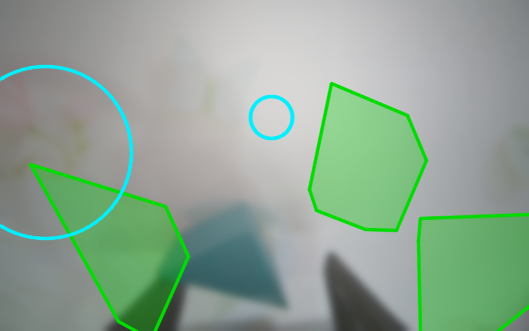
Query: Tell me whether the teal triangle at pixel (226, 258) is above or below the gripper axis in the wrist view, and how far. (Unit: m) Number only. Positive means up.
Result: +0.019
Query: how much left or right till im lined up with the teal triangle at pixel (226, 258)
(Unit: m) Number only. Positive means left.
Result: +0.014
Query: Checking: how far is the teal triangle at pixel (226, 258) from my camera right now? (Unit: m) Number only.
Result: 0.077
